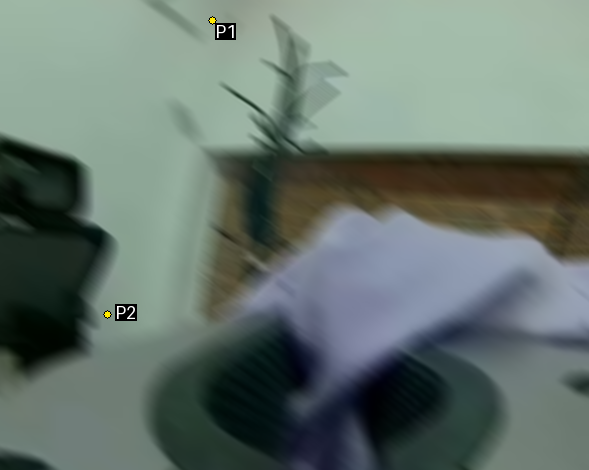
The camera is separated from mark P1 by 1319 mm.
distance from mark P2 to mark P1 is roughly 1809 mm
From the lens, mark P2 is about 1255 mm away.
